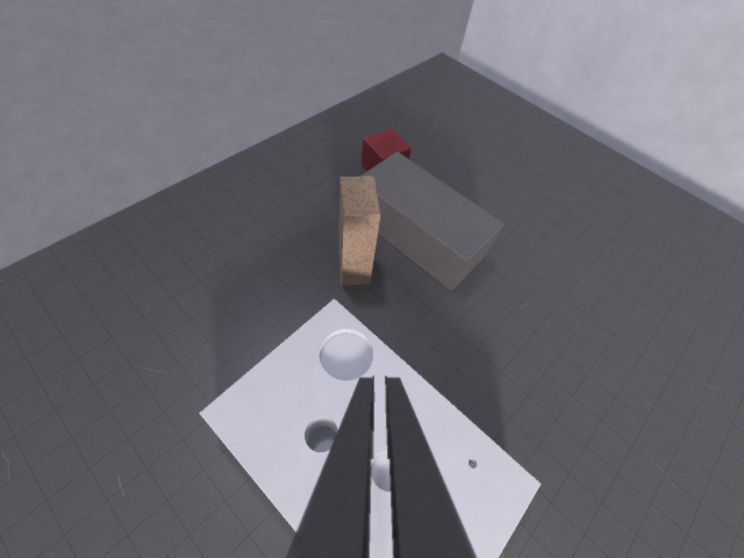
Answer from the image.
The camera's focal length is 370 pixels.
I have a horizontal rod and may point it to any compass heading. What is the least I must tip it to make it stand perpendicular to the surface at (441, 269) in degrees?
0 deg
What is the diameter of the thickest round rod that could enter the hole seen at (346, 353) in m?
0.03 m
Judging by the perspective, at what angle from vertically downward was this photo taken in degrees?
32 deg
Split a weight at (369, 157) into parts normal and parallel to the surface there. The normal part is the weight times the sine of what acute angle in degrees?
0 deg
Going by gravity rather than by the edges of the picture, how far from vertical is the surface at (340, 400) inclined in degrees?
90 deg
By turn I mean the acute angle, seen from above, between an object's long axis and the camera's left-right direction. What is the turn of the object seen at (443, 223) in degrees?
43 deg
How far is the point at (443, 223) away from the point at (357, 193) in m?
0.08 m
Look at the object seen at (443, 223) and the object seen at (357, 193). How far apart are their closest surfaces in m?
0.02 m
